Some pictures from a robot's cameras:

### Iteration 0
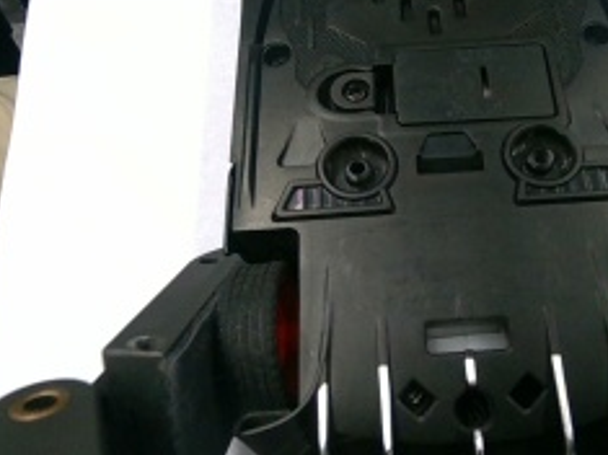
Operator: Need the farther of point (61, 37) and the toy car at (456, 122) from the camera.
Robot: Point (61, 37).
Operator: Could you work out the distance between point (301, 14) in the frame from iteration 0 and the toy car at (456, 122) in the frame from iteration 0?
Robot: ~1.3 inches

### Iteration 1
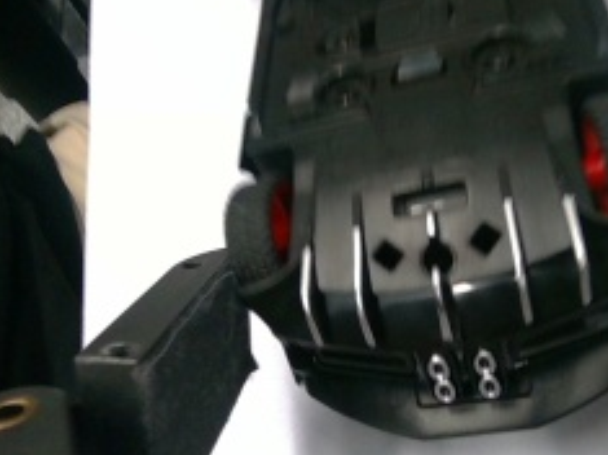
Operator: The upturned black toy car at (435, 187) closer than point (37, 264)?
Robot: Yes.
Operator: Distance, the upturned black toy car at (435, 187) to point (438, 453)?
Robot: Somewhere around 2.3 inches.
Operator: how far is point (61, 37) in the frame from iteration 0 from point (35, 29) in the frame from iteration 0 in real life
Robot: My estimate is 0.3 inches.
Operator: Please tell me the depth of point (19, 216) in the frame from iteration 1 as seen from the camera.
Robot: The camera is 10.3 inches from point (19, 216) in the frame from iteration 1.

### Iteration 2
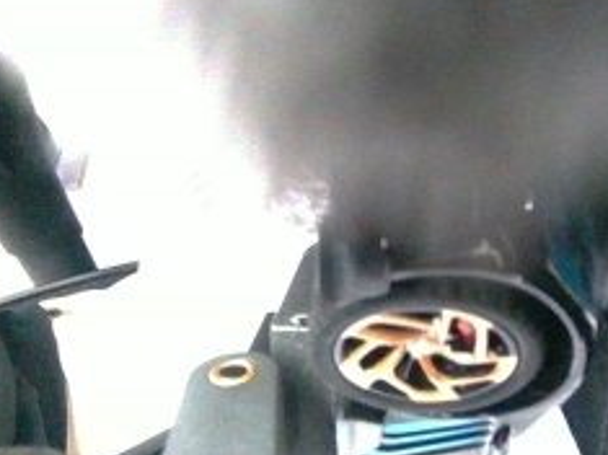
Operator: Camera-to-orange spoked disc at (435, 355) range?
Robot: I'd say 2.7 inches.
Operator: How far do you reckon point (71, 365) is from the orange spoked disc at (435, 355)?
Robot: Looks like 11.8 inches.

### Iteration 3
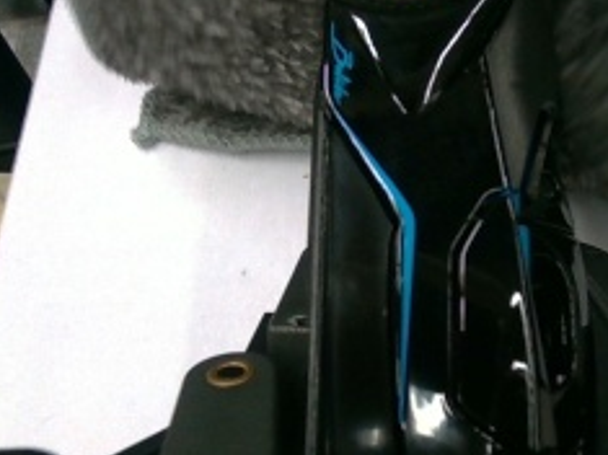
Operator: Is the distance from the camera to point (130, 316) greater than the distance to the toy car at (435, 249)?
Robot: Yes.
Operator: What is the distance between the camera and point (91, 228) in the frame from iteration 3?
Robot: Depth: 6.2 inches.
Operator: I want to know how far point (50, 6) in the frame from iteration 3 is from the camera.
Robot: Its depth is about 46.8 inches.
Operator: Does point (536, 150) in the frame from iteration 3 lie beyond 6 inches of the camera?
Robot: No.
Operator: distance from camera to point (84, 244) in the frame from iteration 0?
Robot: It's roughly 5.0 inches from the lens.
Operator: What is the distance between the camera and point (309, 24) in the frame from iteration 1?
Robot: Roughly 3.9 inches.
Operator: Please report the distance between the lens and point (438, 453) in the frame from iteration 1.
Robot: 4.1 inches, roughly.
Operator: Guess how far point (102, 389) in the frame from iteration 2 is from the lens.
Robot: Approximately 12.4 inches.
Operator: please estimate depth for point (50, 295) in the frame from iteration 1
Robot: The depth is 9.6 inches.
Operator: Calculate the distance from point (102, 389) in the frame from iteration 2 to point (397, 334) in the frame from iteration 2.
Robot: About 11.1 inches.
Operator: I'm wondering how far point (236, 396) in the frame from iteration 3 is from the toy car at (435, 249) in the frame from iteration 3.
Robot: approx 1.2 inches
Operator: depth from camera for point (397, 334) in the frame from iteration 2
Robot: I'd estimate 2.7 inches.
